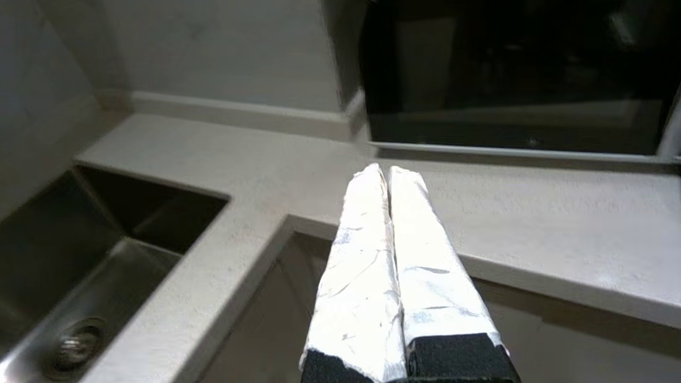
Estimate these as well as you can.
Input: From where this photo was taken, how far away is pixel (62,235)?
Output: Roughly 794 mm
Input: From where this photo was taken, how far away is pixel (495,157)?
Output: Roughly 561 mm
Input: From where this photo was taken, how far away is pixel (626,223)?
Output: Roughly 450 mm
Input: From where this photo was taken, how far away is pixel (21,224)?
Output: Roughly 735 mm
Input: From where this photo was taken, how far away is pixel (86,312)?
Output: Roughly 785 mm
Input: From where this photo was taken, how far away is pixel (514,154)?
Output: Roughly 532 mm
